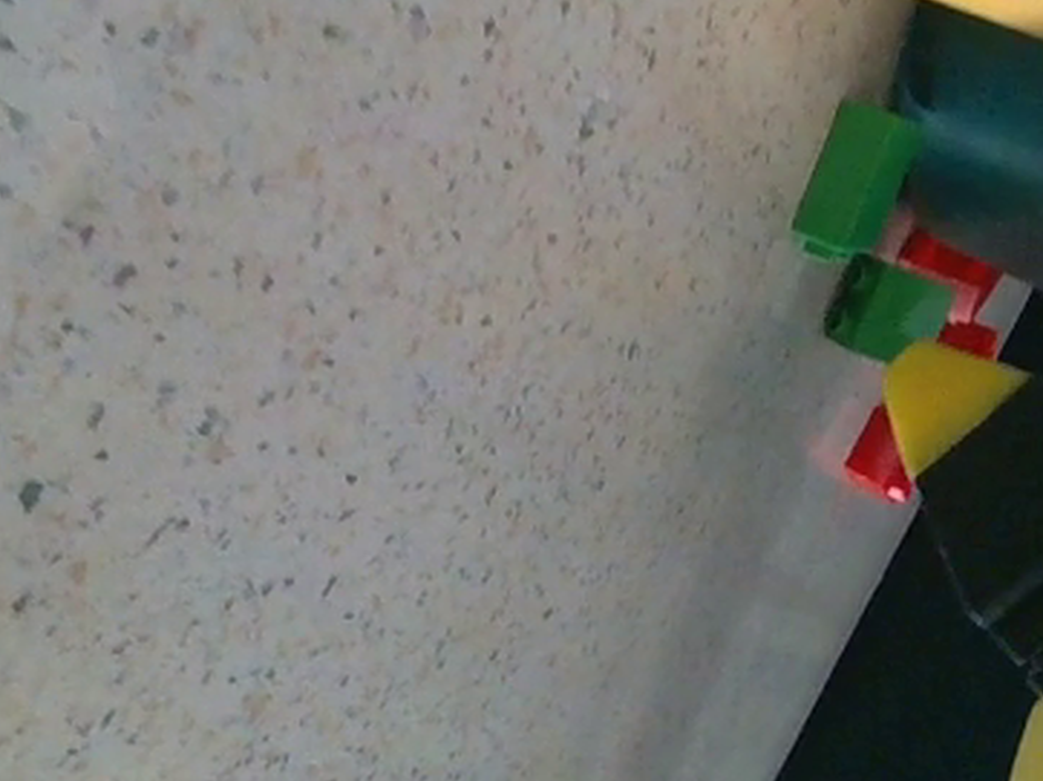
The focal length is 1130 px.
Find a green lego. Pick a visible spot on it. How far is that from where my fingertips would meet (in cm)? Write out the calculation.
Where the fingertips would meet: at (458, 747), depth ≈ 9.3 cm
Green lego: at (857, 180), depth ≈ 30.3 cm
Ahead = object depth - fingertip depth = 30.3 - 9.3 = 21.0 cm
Right of the fingertips ≈ 11.1 cm
Down from the fingertips ≈ -7.6 cm
Distance = √(ahead² + right² + down²) = √(21.0² + 11.1² + (-7.6)²) = 24.9 cm
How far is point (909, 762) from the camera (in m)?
0.77
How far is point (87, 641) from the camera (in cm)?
15.2
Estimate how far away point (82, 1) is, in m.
0.11
